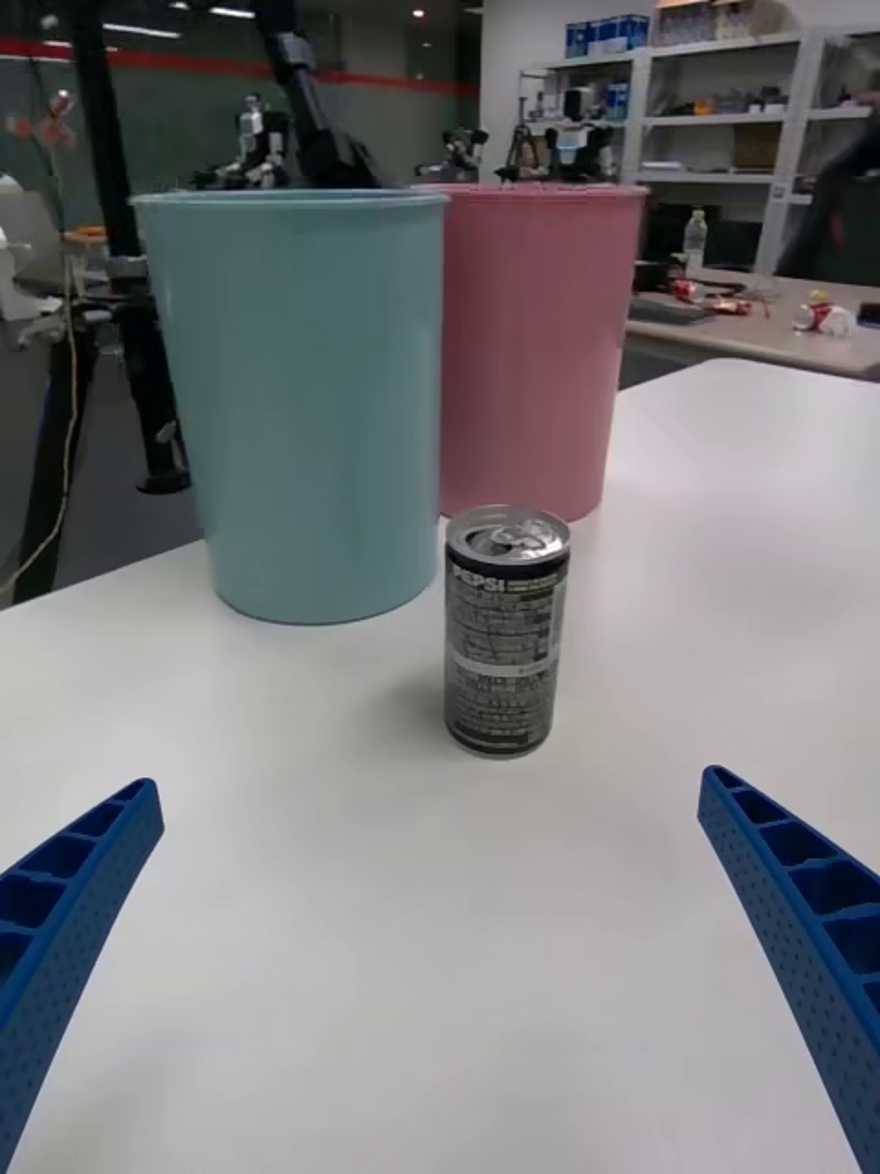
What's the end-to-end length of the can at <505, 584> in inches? Approximately 4.4 inches.
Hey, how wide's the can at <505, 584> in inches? Approximately 1.9 inches.
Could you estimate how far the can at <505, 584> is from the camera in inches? Approximately 11.1 inches.
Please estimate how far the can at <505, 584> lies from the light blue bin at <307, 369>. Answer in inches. Approximately 5.9 inches.
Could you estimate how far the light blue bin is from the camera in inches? Approximately 13.6 inches.
